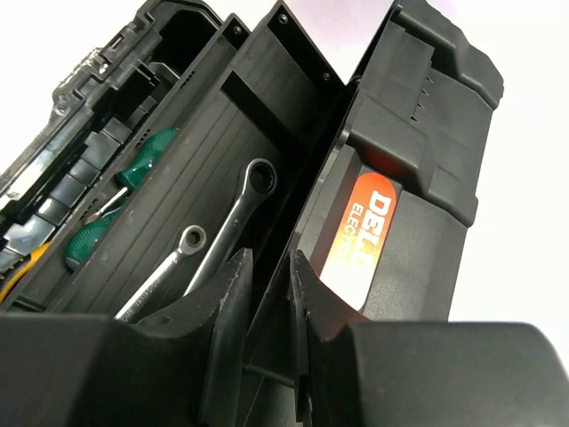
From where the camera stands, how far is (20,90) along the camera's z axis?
0.331m

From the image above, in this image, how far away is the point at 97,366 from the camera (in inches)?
1.22

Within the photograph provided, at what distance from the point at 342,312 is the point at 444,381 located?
0.051m

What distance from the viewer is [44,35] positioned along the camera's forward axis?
1.133 ft

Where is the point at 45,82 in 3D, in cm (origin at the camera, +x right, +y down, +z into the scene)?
(-23.9, -13.6, 34.4)

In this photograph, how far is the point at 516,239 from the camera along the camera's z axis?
57.5 centimetres

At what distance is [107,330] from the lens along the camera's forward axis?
3.3cm

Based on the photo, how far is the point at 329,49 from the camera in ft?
1.450

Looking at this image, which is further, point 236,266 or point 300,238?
point 300,238

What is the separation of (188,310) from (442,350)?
0.204 feet

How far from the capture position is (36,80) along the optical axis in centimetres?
33.9

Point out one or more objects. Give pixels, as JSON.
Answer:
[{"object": "ribbed tray", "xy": [179, 205]}]

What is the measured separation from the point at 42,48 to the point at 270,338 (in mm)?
380

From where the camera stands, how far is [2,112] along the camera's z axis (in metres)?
0.321

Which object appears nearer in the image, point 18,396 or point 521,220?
point 18,396

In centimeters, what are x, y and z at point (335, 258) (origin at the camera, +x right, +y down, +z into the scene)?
(2.3, 1.8, 15.9)

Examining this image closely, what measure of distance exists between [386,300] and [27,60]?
394 mm

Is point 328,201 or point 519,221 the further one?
point 519,221
